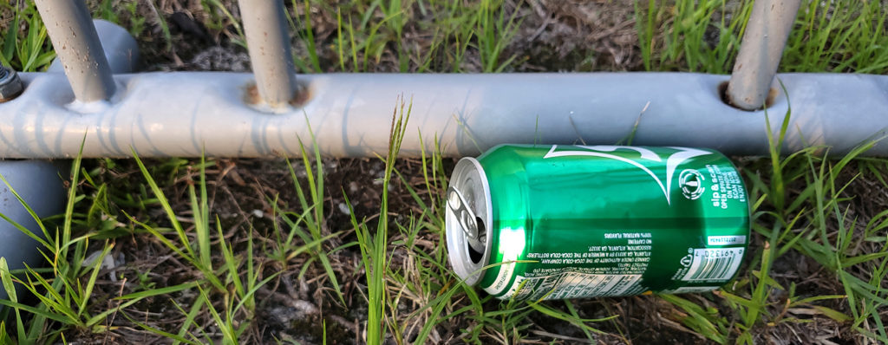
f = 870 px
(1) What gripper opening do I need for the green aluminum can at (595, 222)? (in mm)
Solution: 59
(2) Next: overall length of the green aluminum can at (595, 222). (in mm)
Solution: 119
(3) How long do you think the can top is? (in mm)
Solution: 54
